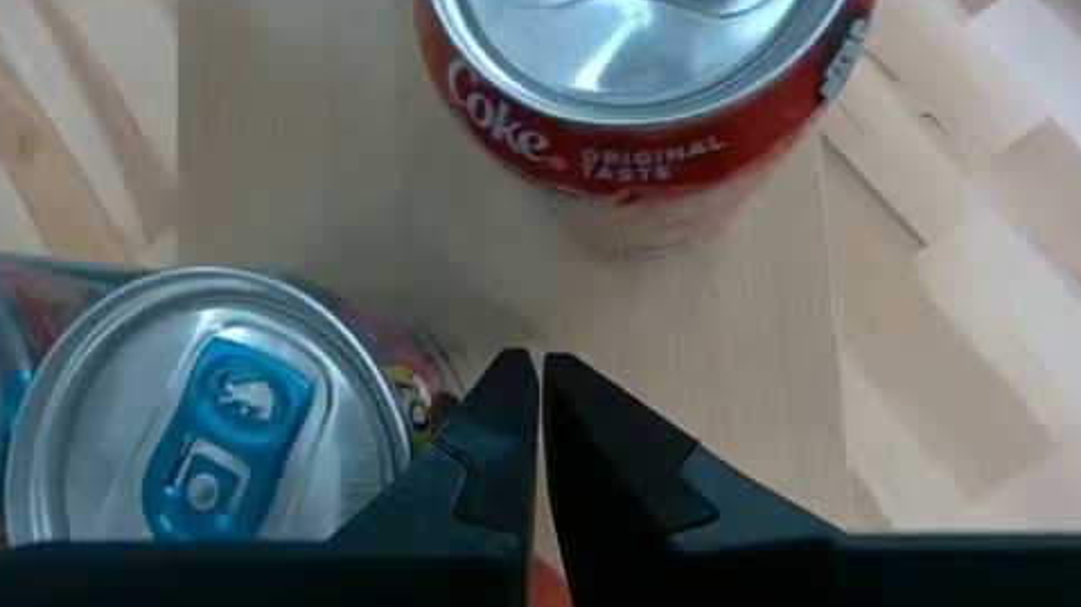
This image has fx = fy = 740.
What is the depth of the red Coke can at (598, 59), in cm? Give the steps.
Physical size: about 5.7 cm
Endpoints: (425, 59), (856, 59)
Size in pixels = 856 - 425 = 431 px
Depth = focal length * physical size / size in pixels = 740 * 5.7 / 431 = 9.8 cm
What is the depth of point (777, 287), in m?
0.20
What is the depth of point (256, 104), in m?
0.24
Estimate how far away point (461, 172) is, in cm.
22.1
